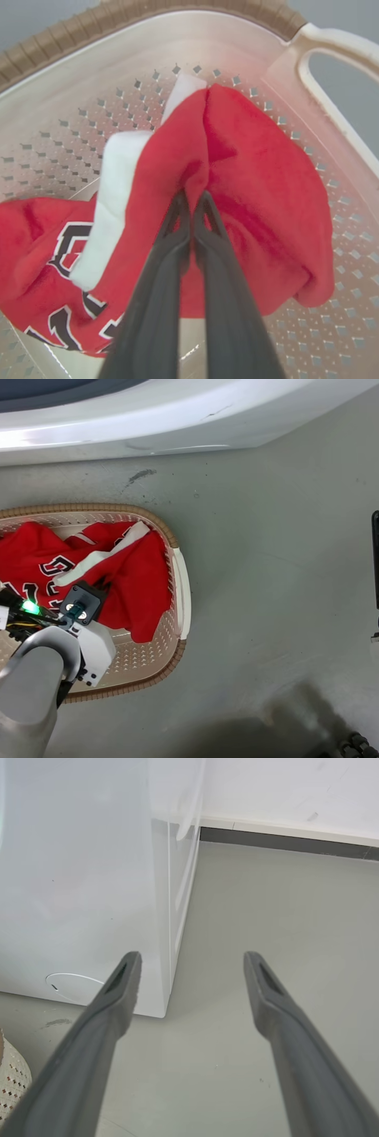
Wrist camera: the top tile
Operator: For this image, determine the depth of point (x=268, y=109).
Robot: roughly 185 millimeters
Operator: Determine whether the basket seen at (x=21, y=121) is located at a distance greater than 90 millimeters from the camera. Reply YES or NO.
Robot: YES
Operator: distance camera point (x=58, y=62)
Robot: roughly 123 millimeters
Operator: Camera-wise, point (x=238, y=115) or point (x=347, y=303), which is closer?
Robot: point (x=238, y=115)
